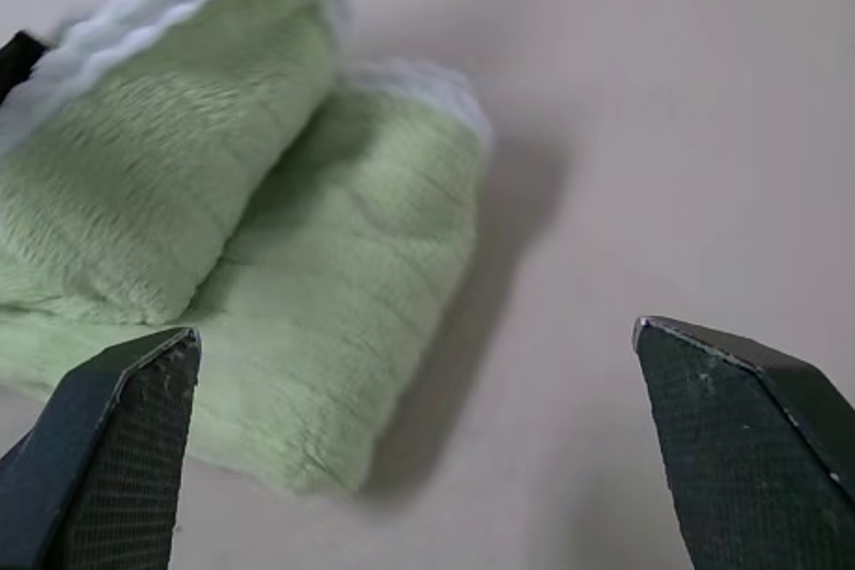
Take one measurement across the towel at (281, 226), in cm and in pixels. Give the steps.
Actual span: about 10.2 cm
Opposite edges: (10, 97), (443, 303)
Span in pixels = sqrt((443 - 10)^2 + (303 - 97)^2) = 480 px
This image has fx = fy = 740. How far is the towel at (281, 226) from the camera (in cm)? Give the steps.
Depth = focal length * actual span / span in pixels = 740 * 10.2 / 480 = 15.7 cm
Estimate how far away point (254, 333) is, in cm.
16.1
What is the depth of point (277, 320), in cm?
16.2
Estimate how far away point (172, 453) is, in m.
0.089
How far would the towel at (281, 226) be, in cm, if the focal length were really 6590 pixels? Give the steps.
Depth = focal length * actual span / span in pixels = 6590 * 10.2 / 480 = 140.0 cm
